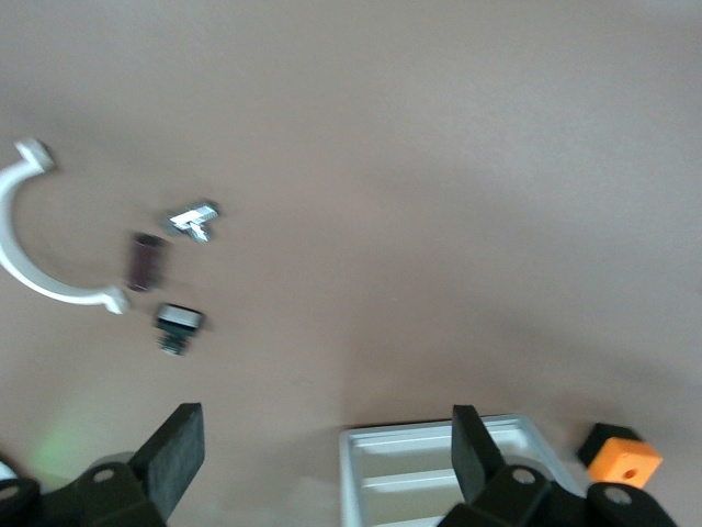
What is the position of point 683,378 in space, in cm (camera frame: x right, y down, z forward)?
(51.8, 17.3, 66.3)

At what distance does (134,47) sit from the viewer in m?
0.409

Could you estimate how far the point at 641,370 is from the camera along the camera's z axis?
2.120 feet

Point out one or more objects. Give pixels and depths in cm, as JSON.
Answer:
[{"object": "silver fitting", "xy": [194, 217], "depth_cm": 46.5}, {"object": "dark cylinder", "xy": [144, 260], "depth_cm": 47.5}, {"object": "white curved clip", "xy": [53, 287], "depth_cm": 48.7}]

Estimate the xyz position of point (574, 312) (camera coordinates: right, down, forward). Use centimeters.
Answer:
(30.6, 6.2, 59.0)

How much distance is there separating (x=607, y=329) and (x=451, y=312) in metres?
0.240

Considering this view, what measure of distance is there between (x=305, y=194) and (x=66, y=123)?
0.829ft

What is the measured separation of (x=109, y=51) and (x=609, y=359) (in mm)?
745

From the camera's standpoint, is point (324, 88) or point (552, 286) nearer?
point (324, 88)

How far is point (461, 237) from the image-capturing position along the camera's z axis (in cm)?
52.6

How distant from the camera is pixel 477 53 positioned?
44.3cm

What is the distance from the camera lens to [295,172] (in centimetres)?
47.4

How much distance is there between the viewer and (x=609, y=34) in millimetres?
449

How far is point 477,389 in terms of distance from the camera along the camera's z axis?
0.627 meters

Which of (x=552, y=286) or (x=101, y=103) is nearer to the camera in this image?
(x=101, y=103)

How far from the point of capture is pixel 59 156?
0.442 metres

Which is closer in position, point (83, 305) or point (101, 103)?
point (101, 103)

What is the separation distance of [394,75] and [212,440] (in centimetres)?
54.4
